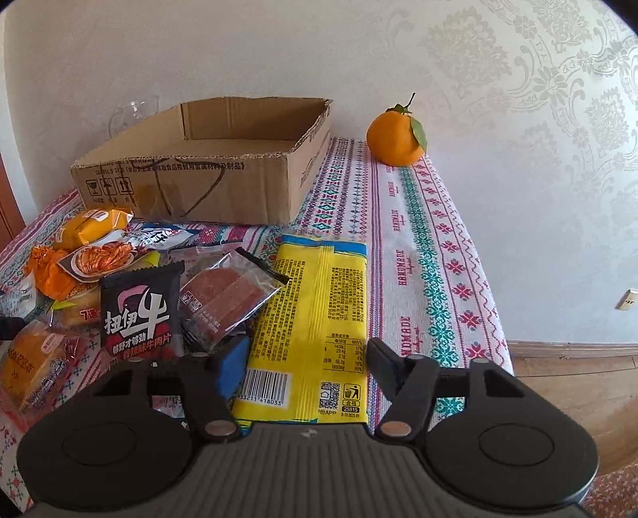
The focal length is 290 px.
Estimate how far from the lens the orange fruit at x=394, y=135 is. 35.0 cm.
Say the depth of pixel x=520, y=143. Estimated at 39.1 cm.
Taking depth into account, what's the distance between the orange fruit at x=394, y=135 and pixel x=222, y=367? Around 36.5 cm.
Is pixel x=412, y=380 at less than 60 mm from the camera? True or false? false
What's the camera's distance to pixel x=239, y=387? Looks like 13.3 cm.
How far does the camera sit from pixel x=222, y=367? That's 8.9 cm.
